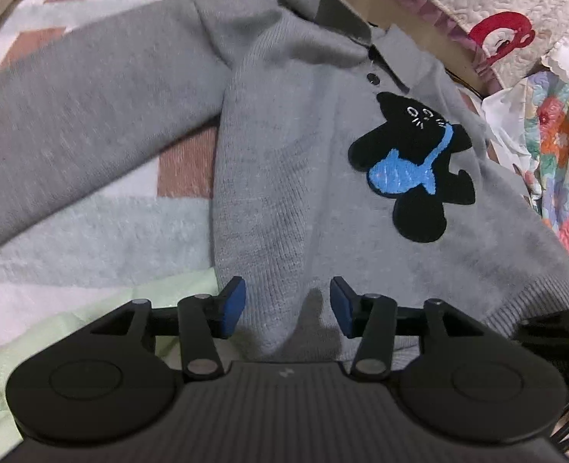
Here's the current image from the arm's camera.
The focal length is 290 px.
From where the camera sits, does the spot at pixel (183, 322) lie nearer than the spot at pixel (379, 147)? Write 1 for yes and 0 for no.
1
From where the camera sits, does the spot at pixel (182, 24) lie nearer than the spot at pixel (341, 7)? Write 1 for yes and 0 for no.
1
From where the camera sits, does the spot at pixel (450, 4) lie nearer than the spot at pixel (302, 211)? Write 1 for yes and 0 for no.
0
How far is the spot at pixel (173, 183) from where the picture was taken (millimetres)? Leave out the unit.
194
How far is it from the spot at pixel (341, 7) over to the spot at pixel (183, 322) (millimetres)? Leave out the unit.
400
